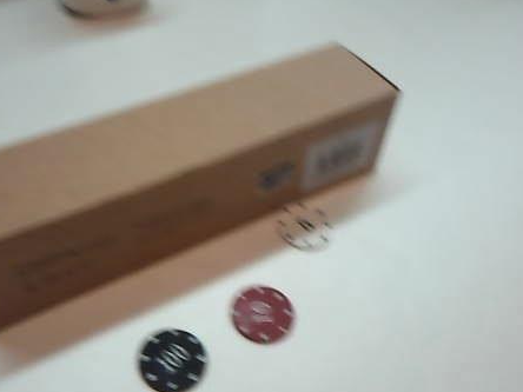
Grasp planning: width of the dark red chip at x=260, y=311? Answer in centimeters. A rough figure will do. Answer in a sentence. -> To grasp the dark red chip at x=260, y=311, the gripper must open about 4 centimeters.
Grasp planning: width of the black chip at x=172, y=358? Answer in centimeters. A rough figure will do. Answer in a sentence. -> To grasp the black chip at x=172, y=358, the gripper must open about 4 centimeters.
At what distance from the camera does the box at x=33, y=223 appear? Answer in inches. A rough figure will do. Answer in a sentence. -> Seen from the camera, the box at x=33, y=223 lies at a depth of 10 inches.
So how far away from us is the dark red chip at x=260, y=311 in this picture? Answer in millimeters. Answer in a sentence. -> Looking through the camera, the dark red chip at x=260, y=311 is about 320 millimeters away.
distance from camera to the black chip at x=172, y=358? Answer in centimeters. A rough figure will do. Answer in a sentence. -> Seen from the camera, the black chip at x=172, y=358 lies at a depth of 30 centimeters.
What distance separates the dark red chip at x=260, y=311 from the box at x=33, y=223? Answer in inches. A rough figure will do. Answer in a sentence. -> Between the dark red chip at x=260, y=311 and the box at x=33, y=223, the distance is 5 inches.
